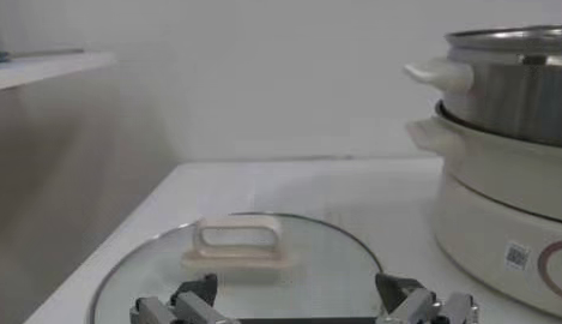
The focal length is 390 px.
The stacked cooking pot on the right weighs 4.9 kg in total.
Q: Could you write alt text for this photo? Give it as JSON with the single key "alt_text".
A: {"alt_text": "A robot gripper in front of a glass lid with a pale handle on a white surface, beside a stacked cream-coloured cooking pot."}
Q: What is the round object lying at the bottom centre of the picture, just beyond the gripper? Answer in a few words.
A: A glass pot lid
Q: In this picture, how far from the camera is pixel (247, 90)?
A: approximately 27.5in
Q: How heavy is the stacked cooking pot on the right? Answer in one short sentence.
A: The stacked cooking pot weighs 4.9 kg.
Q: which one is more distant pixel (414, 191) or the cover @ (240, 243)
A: pixel (414, 191)
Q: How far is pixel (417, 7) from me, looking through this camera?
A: approximately 25.2in
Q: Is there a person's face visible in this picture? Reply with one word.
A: No
